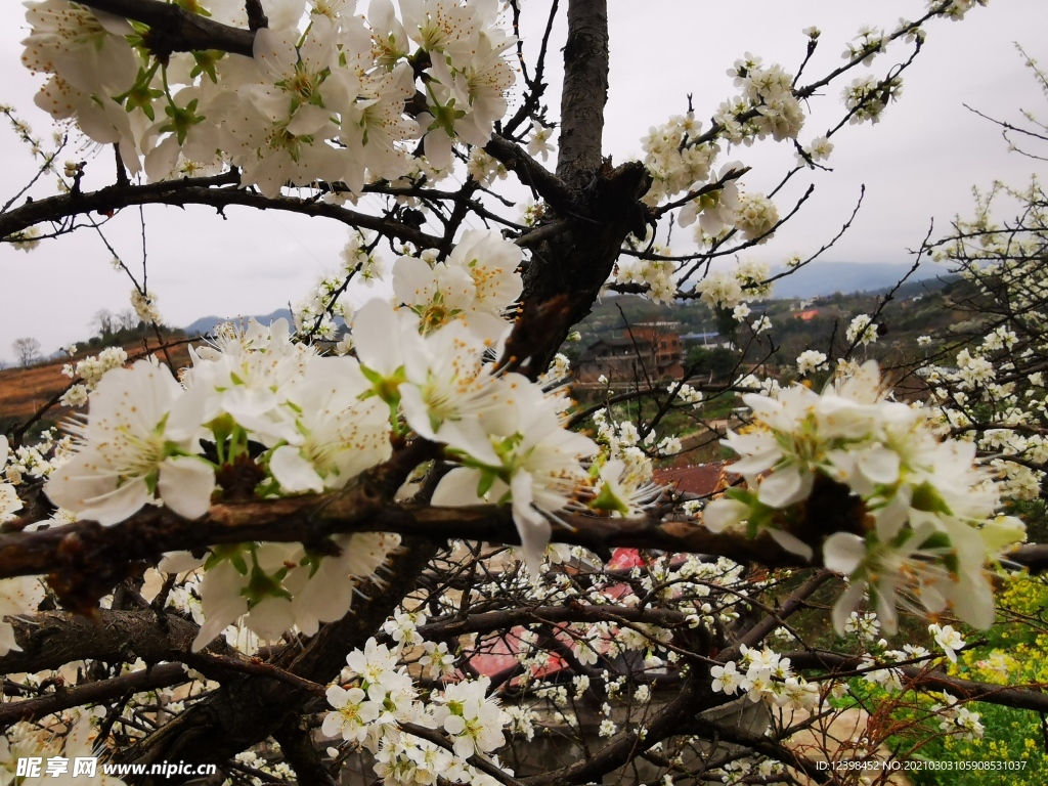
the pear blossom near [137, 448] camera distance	12 centimeters.
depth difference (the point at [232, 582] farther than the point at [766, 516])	2 centimeters.
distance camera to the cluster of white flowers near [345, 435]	12 centimeters.
